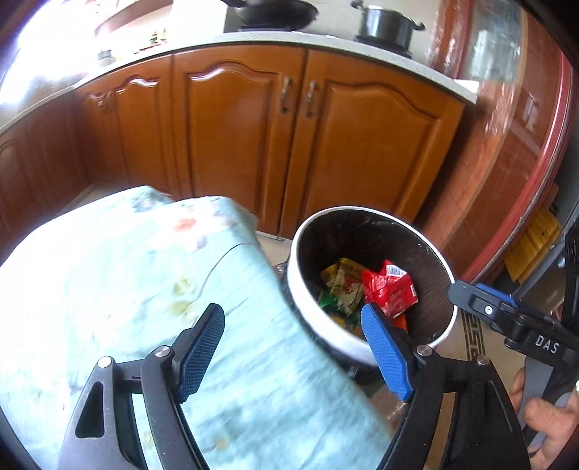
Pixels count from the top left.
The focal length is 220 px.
Estimate the distance from the camera to point 107,292. In centimetres, please. Roughly is fine. Answer: 17 centimeters
Give me the depth of point 329,203. In centimetres, please. Roughly is fine. Answer: 73 centimeters
How far off is point 130,196 from whoever took this picture in centimetres? Roughly is fine. Answer: 38 centimeters
How far off is point 200,258 from whoever took this picture in centimetres? Roughly is fine. Answer: 22 centimeters
What depth would a depth sensor at the camera report for point 185,219 in centimetres? Roughly is fine. Answer: 26 centimeters
Looking at this photo, what's the depth of point 436,257 in centimetres? Roughly is fine. Answer: 24 centimeters
Estimate the camera's range to point 206,126. In centimetres, please. Roughly is fine. Answer: 63 centimeters
Give the 3D distance separating point 329,203 and point 130,196. In centimetres, please. Roughly is fine. Answer: 58 centimeters
